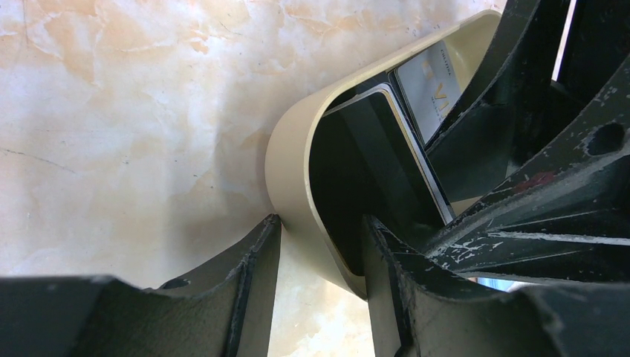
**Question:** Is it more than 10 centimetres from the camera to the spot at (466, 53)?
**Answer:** Yes

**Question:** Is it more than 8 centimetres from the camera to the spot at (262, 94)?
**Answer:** Yes

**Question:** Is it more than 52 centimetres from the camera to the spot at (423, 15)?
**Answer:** No

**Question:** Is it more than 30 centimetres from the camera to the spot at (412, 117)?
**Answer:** No

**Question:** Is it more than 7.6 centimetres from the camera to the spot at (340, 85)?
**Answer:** Yes

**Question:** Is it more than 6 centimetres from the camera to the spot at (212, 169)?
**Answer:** Yes

